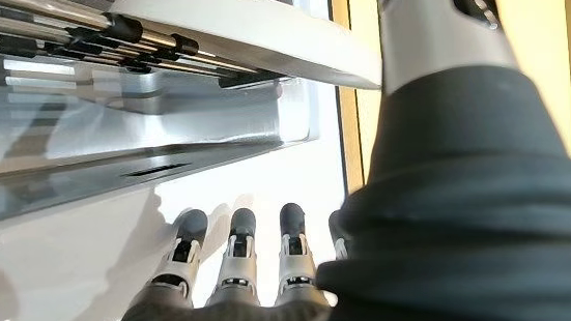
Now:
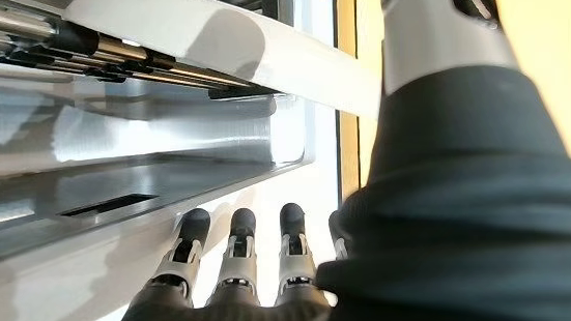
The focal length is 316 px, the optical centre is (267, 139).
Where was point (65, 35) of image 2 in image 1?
[119, 26]
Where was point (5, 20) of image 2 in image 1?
[76, 14]
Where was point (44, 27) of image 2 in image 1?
[101, 19]
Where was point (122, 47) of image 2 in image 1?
[158, 35]
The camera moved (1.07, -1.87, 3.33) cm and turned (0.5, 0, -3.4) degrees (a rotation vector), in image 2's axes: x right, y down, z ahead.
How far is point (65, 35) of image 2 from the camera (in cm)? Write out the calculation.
In image 1: (119, 26)
Lens distortion: small
Corrected for the turn = (119, 26) rotated by (-0.5, 0, 3.4) degrees = (126, 21)
Shift in x = 126 - 65 = 61 px
Pixels from centre = 126 - 267 = -141 px
Depth = (focal length * move right - pixels from centre * move ahead) / shift = (316 * 1.07 - (-141) * 3.33) / 61 = (338.12 - (-469.53)) / 61 = 807.65 / 61 = 13.2 cm
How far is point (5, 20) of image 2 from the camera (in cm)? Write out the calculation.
In image 1: (76, 14)
Lens distortion: small
Corrected for the turn = (76, 14) rotated by (-0.5, 0, 3.4) degrees = (84, 6)
Shift in x = 84 - 5 = 79 px
Pixels from centre = 84 - 267 = -183 px
Depth = (focal length * move right - pixels from centre * move ahead) / shift = (316 * 1.07 - (-183) * 3.33) / 79 = (338.12 - (-609.39)) / 79 = 947.51 / 79 = 12.0 cm
